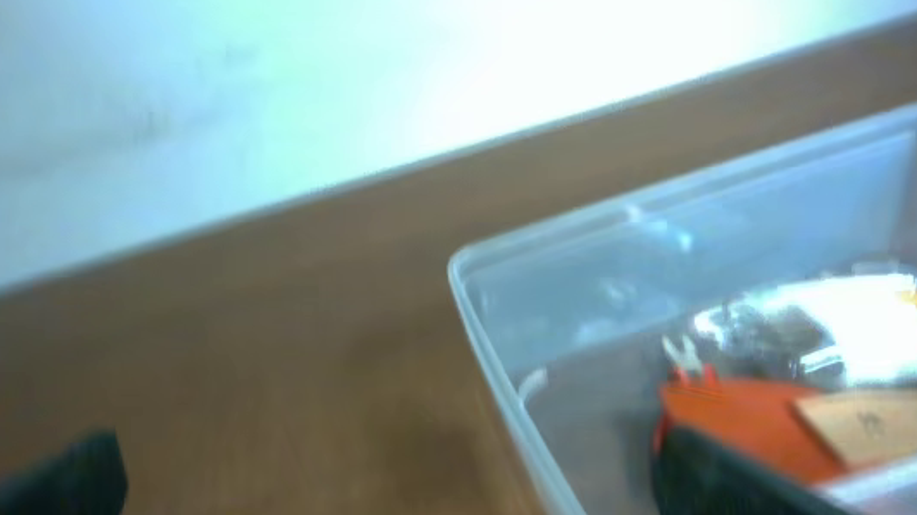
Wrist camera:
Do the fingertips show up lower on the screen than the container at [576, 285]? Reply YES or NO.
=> YES.
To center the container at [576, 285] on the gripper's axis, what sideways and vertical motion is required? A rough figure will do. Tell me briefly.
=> It's 11 cm right and 9 cm down.
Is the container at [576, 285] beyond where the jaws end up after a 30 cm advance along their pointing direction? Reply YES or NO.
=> NO.
